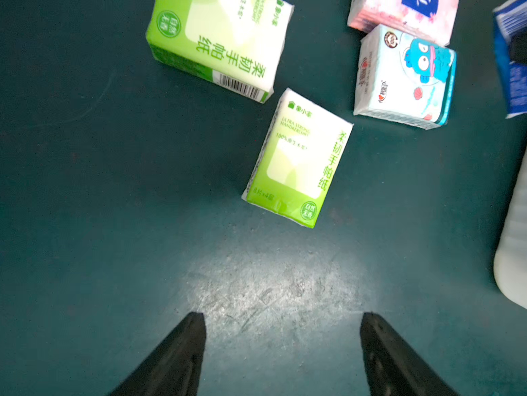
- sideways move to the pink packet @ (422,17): right by 0.095 m
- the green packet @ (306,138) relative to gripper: right by 0.014 m; up by 0.054 m; forward by 0.085 m
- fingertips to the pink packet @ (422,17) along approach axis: 0.131 m
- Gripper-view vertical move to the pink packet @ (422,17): up
